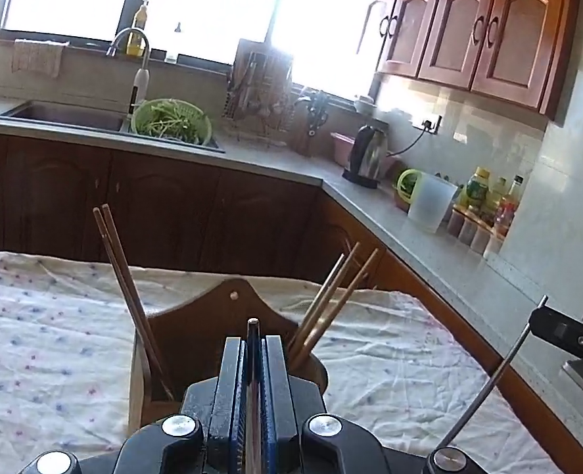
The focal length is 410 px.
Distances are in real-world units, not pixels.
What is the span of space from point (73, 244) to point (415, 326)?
1088mm

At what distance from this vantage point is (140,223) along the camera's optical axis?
4.176ft

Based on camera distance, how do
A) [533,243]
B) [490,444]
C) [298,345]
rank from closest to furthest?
[298,345] < [490,444] < [533,243]

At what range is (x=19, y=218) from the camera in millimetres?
1108

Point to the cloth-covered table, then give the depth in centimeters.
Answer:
(38, 359), 36.8 centimeters

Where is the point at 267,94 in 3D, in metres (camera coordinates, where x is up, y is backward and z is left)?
(0.582, -1.587, 0.088)

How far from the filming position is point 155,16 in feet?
5.075

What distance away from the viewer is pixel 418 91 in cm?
180.9

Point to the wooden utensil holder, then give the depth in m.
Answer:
(208, 323), 0.309 m

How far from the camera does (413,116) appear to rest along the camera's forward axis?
183.5 cm

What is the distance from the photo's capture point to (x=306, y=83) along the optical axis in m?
1.980

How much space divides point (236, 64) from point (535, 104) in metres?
1.143

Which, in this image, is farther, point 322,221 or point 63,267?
point 322,221

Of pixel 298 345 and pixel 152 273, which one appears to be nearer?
pixel 298 345

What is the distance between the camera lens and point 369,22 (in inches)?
67.86

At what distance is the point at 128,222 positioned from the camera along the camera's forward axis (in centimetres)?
125.7

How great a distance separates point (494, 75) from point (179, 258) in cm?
120.8

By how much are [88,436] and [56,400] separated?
5.5 cm

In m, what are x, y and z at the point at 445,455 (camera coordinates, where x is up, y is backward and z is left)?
(-0.044, -0.070, -0.033)
